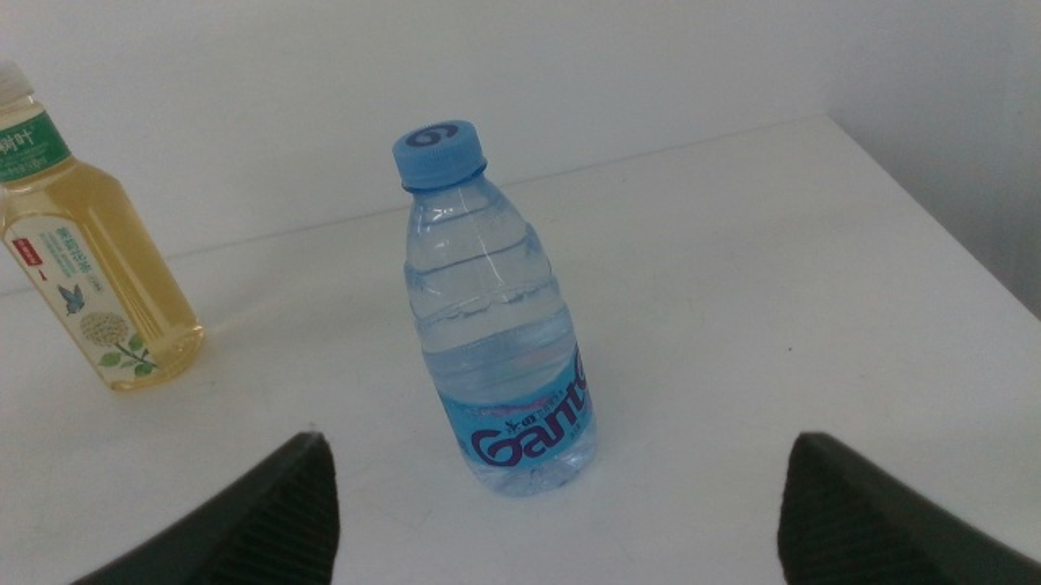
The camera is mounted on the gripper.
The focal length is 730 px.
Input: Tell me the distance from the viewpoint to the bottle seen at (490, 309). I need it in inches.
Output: ~11 inches
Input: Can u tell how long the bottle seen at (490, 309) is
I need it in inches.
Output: ~6 inches
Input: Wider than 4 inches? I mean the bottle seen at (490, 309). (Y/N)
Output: N
